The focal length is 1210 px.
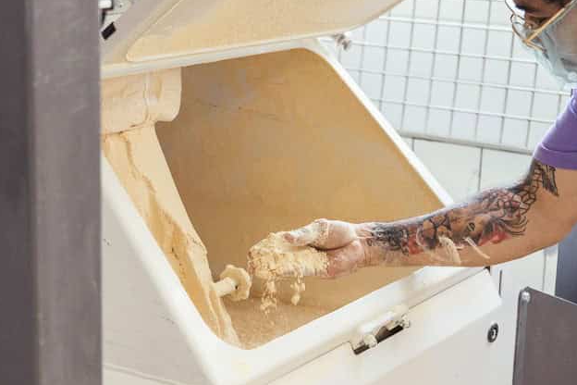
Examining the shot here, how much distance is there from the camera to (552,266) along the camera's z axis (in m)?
2.52

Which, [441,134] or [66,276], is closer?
[66,276]

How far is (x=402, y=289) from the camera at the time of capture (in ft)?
5.13

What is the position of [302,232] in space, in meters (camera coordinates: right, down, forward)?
(0.02, 0.05, 1.52)

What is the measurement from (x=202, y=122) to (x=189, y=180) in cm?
9

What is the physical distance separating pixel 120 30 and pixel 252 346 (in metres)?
0.53

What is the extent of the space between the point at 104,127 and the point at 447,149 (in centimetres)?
133

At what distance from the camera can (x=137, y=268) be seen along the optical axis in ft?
4.05

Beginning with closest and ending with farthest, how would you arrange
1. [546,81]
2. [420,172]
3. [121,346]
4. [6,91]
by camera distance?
[6,91] < [121,346] < [420,172] < [546,81]

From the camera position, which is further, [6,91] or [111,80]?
[111,80]

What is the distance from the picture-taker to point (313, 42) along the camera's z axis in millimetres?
1736

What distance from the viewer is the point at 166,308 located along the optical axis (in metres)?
1.23

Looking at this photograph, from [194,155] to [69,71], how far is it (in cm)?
107

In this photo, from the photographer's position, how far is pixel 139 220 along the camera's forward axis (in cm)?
125

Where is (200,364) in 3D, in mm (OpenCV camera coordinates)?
(-89, 174, 1219)

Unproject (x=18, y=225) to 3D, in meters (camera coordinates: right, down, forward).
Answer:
(-0.17, 0.02, 0.78)

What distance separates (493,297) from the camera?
5.71ft

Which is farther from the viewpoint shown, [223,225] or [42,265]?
[223,225]

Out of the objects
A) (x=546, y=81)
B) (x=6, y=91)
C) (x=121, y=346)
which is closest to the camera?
(x=6, y=91)

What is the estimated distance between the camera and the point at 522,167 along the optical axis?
2.53 m

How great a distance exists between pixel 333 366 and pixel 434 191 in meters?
0.41

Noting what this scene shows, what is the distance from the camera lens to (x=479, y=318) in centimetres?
170

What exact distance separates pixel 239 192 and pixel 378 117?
25 cm
